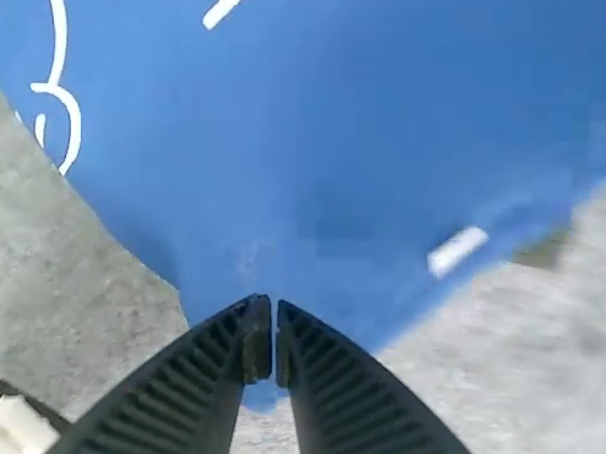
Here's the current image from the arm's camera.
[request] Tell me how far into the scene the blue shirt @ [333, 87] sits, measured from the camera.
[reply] 0.136 m.
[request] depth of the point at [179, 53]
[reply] 0.137 m.
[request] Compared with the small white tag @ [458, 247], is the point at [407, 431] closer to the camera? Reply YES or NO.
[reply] YES.
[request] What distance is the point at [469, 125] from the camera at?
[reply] 0.138 m.
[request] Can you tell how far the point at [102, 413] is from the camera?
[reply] 0.090 m.
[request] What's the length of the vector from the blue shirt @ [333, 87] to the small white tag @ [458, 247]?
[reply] 0.051 m.
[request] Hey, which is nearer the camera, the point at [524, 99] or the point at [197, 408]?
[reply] The point at [197, 408].
